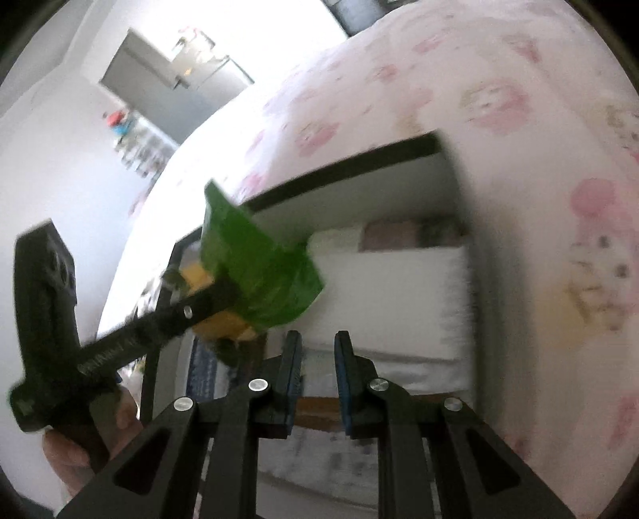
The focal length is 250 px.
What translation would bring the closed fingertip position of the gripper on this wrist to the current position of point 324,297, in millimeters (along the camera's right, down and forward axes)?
(4, -21, 38)

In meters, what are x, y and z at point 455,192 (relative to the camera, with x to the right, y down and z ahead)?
(0.089, -0.052, 0.133)

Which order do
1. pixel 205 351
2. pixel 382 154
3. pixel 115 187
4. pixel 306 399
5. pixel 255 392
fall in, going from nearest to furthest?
pixel 255 392, pixel 382 154, pixel 306 399, pixel 205 351, pixel 115 187

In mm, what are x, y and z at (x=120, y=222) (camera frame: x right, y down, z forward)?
(-1882, -491, 1769)

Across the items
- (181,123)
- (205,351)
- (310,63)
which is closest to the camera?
(205,351)

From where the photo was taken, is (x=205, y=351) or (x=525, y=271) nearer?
(x=525, y=271)

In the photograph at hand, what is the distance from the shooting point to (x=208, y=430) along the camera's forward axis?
0.207 ft

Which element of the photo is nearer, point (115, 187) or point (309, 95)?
point (309, 95)

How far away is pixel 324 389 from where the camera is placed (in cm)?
14.7

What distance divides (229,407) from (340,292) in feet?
0.361

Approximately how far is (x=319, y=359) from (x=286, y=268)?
0.064 meters

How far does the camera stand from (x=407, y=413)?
0.209 feet

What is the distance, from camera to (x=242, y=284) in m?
0.143

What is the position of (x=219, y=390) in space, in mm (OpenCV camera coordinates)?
(-87, 104, 191)

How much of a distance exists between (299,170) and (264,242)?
9.29 inches

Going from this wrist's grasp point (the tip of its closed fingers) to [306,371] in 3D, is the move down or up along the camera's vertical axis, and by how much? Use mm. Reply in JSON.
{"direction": "down", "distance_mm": 29}

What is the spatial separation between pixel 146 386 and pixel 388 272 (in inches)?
10.36

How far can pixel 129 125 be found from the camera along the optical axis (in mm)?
1747

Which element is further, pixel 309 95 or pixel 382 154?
pixel 309 95

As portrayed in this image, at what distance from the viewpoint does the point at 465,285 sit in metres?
0.122

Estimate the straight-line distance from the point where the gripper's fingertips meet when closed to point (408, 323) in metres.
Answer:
0.052

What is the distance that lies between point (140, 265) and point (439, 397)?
2.659ft

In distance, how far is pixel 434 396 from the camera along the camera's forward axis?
0.110m

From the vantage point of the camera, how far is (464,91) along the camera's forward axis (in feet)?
0.502

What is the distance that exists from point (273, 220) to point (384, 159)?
0.101 m

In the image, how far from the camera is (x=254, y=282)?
142 mm

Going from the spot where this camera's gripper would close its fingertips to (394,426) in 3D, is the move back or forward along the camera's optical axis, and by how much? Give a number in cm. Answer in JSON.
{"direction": "back", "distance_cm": 7.0}
